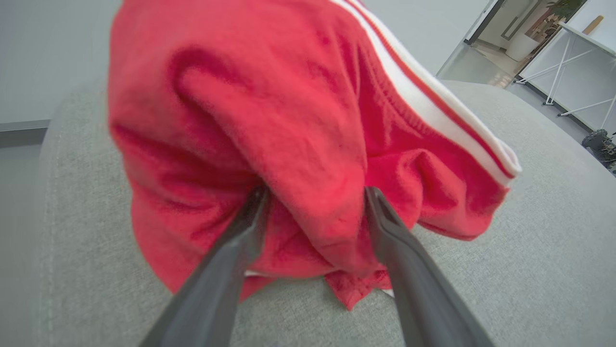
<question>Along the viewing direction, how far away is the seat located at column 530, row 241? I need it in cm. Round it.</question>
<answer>23 cm</answer>
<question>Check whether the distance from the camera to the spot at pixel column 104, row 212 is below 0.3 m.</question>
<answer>yep</answer>
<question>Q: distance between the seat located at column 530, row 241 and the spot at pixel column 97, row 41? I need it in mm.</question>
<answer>695 mm</answer>
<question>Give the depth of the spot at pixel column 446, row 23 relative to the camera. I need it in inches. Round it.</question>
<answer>30 in</answer>
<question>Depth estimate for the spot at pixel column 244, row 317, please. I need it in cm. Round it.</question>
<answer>12 cm</answer>
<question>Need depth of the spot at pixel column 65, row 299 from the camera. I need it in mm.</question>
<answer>124 mm</answer>
